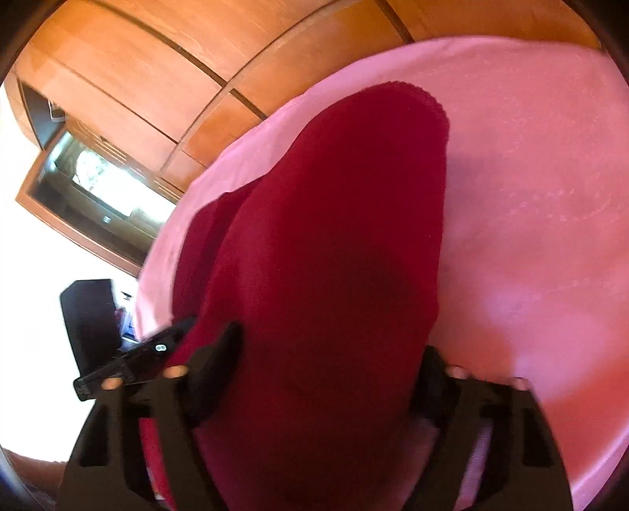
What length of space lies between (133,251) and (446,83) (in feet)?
13.13

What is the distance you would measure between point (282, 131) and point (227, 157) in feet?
0.87

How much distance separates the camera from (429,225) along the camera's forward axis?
10.3cm

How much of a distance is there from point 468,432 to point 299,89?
498 millimetres

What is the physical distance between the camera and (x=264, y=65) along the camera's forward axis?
1.073 ft

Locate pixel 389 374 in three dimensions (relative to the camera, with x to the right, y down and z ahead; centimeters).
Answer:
(2.8, 4.1, 8.2)

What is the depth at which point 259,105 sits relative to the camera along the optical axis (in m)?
0.43

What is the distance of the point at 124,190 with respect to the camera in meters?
2.45

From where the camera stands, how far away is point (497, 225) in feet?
0.35

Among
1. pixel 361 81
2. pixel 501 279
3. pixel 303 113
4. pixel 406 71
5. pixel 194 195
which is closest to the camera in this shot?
pixel 501 279

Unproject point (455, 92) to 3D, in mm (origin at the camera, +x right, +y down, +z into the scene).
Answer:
(134, -163, 158)

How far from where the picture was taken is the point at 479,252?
0.11m

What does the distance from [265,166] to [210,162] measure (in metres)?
0.46

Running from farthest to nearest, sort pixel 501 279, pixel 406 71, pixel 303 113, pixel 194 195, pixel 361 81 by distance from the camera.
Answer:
pixel 194 195 → pixel 303 113 → pixel 361 81 → pixel 406 71 → pixel 501 279

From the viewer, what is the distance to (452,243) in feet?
0.39

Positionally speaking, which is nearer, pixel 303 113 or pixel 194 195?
pixel 303 113

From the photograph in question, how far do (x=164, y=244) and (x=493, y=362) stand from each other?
0.69m

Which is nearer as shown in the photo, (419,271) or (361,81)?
(419,271)

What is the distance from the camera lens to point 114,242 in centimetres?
271.4

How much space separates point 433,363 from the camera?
7.8 cm

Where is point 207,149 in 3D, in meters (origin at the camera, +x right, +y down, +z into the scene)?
(-0.316, -0.344, 0.617)

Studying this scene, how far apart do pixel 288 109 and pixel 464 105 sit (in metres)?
0.33
